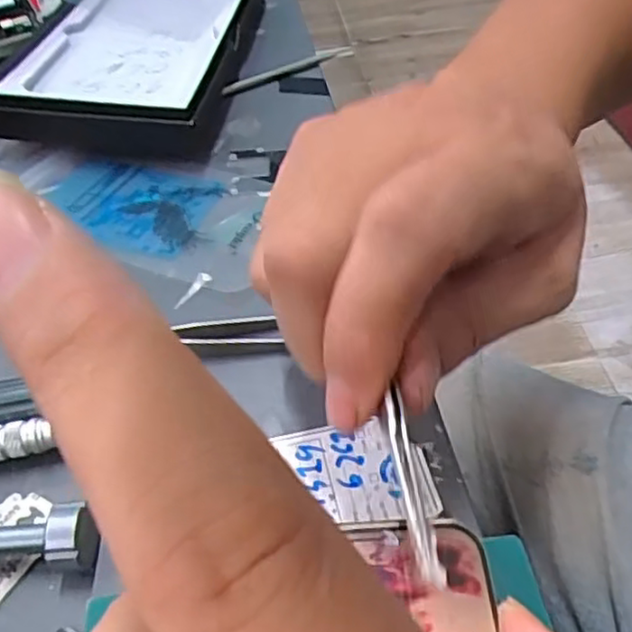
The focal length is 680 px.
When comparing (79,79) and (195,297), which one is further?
(79,79)

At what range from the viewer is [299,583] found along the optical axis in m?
0.065

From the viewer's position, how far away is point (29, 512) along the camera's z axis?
0.201 m

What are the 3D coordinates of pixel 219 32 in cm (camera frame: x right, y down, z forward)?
(-5.2, -15.4, 36.8)

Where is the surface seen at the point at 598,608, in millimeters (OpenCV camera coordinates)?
(168, 175, 413)

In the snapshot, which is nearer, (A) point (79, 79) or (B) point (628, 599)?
(A) point (79, 79)

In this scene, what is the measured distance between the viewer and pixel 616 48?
31.1cm

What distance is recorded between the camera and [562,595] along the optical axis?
42.4cm

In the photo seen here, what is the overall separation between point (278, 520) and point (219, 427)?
0.038 feet

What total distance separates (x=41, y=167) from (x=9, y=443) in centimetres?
15.5

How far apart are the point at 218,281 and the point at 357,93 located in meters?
1.792

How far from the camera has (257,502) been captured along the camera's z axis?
68 mm

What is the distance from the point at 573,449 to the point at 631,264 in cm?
90.8

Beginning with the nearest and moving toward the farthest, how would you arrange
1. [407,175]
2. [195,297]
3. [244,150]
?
[407,175] → [195,297] → [244,150]

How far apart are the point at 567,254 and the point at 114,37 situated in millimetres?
283

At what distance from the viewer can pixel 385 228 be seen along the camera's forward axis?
0.143 m

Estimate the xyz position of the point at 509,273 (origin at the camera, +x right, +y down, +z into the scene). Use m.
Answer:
(0.051, -0.011, 0.182)

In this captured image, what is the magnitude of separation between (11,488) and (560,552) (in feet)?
1.127

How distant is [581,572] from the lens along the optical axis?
421 millimetres

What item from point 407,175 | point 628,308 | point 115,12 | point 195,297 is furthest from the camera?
point 628,308

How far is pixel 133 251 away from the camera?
274 millimetres

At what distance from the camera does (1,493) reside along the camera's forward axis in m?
0.206

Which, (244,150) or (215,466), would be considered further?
(244,150)
